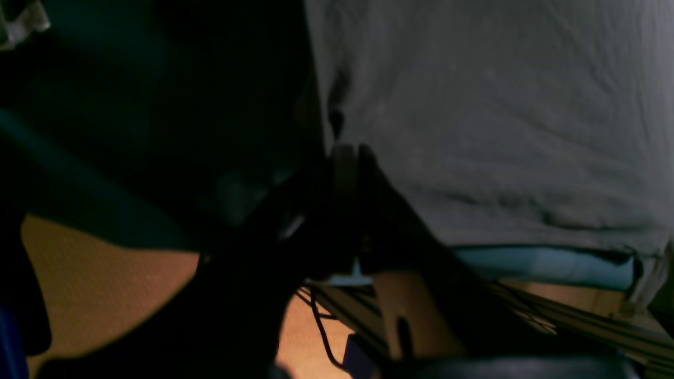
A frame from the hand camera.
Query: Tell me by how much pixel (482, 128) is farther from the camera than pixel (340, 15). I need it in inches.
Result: 1.6
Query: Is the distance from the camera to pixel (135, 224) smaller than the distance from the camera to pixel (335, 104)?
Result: yes
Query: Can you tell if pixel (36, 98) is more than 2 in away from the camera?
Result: yes
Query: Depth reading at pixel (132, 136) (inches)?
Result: 4.9
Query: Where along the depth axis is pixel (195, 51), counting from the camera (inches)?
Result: 5.3
